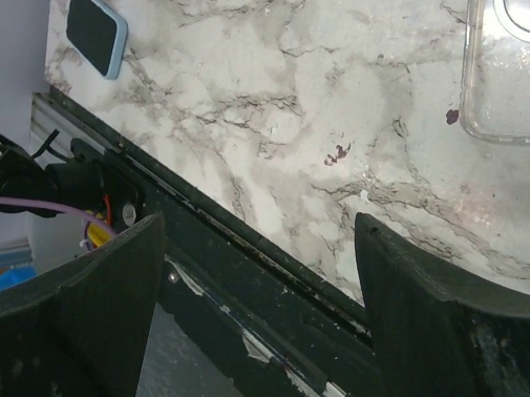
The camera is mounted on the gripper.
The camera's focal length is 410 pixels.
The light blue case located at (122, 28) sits 0.408 m from the gripper's fingertips.
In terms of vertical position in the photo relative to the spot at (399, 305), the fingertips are further up.
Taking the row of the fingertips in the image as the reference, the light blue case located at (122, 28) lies above it.
